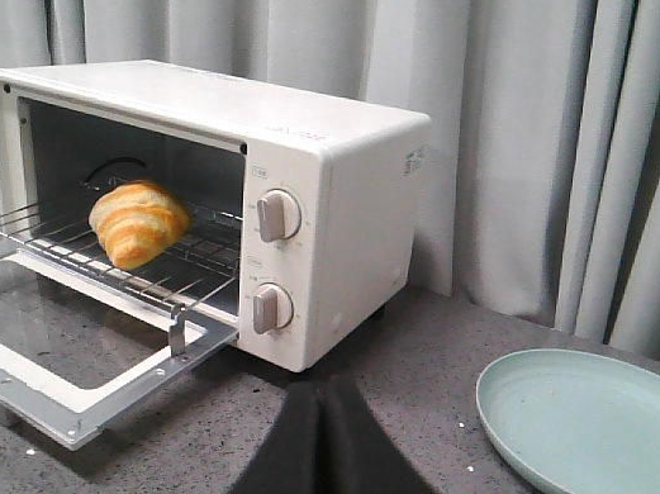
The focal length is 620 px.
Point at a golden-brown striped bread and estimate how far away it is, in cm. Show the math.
Pixel: (137, 219)
Opposite edges: (100, 243), (176, 198)
Span in pixels = √((176 − 100)² + (243 − 198)²) = 88 px
Real span ≈ 7.6 cm
Distance = focal length × real span ÷ span in pixels = 620 × 7.6 ÷ 88 = 53.5 cm
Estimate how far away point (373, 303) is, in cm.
57.5
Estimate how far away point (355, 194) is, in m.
0.48
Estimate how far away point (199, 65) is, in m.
0.78
